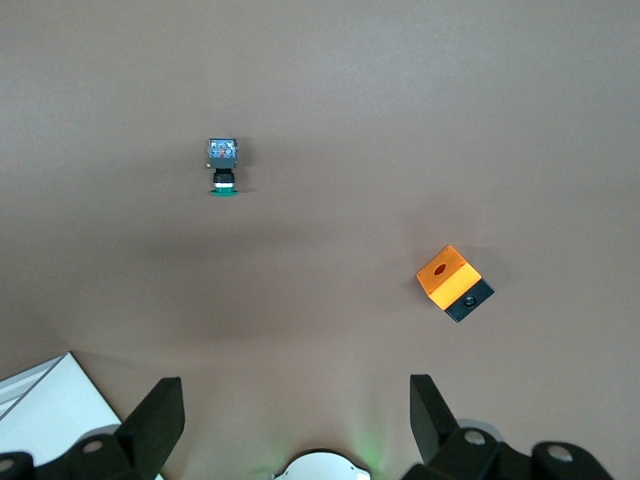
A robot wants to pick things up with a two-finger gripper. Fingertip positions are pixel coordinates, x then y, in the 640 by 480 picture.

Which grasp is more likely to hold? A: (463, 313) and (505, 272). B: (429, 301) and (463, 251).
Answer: B

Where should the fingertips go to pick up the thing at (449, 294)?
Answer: [[431, 302], [475, 262]]

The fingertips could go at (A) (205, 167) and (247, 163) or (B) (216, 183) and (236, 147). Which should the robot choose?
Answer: A

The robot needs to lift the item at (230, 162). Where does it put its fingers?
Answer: [[204, 152], [246, 152]]

